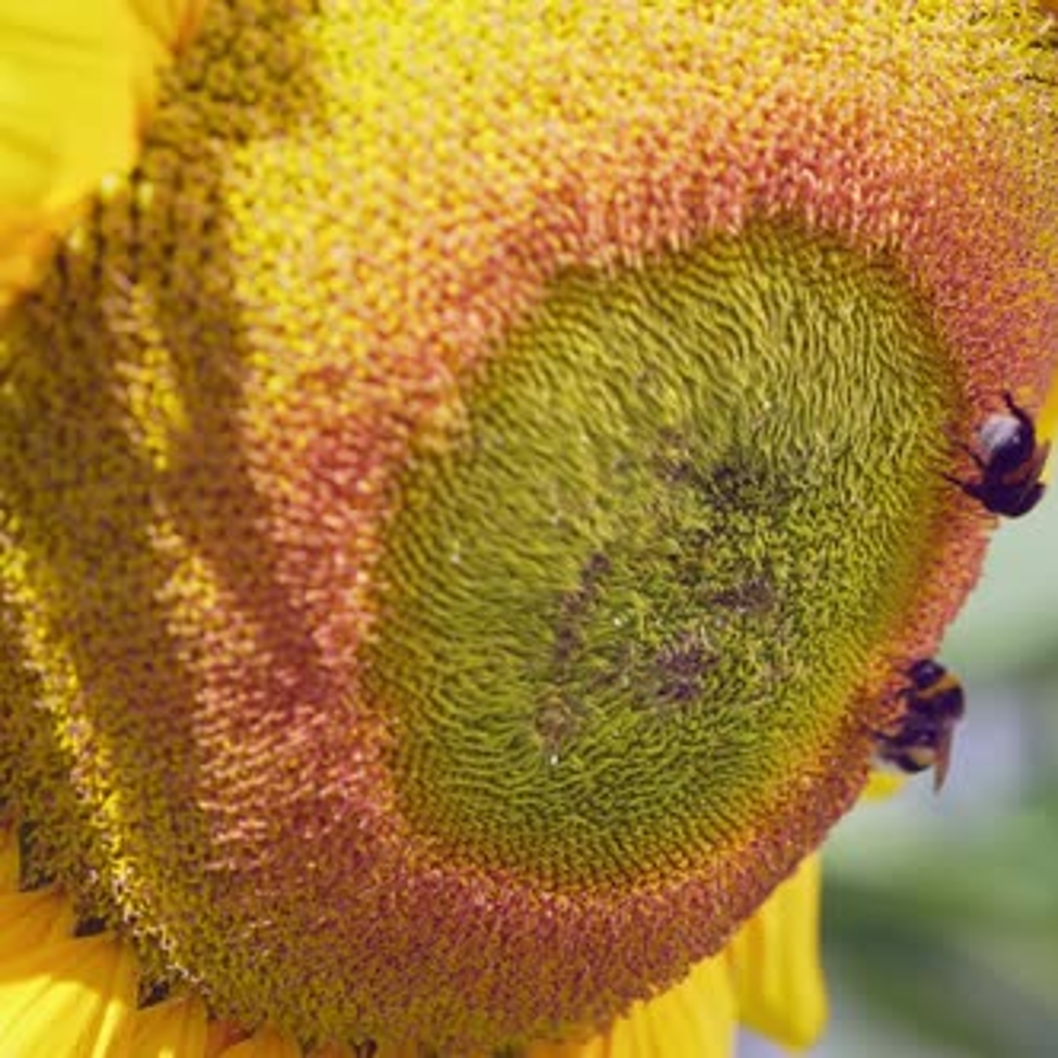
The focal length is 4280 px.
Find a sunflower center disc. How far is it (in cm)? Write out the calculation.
Location: (661, 556)
Endpoints: (463, 855), (852, 256)
Apparent span = √((852 − 463)² + (855 − 256)²) = 714 px
Real span ≈ 8.8 cm
Depth = focal length × real span / apparent span = 4280 × 8.8 / 714 = 52.8 cm
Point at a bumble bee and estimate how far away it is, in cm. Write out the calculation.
Location: (925, 721)
Endpoints: (913, 772), (938, 664)
Apparent span = √((938 − 913)² + (772 − 664)²) = 111 px
Real span ≈ 1.5 cm
Depth = focal length × real span / apparent span = 4280 × 1.5 / 111 = 57.8 cm
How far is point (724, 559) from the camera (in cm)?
52.9
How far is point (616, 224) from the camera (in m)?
0.51
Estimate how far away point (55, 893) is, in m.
0.54
